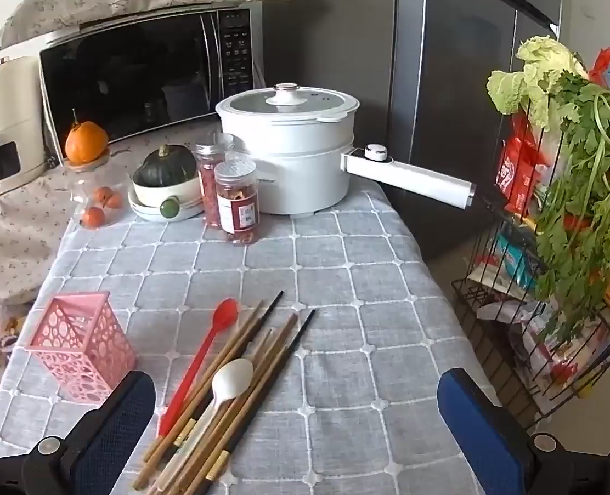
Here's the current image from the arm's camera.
Identify whichever of the chopsticks at 238,406 and the white electric pot at 291,153 lies farther from the camera.
Answer: The white electric pot is farther.
Which is at less depth: the squash at 167,165 or the surface at 522,166?
Answer: The surface at 522,166 is in front.
Which lies at a shorter distance from the camera: the surface at 373,271 or the surface at 437,427?
Answer: Should be the surface at 437,427.
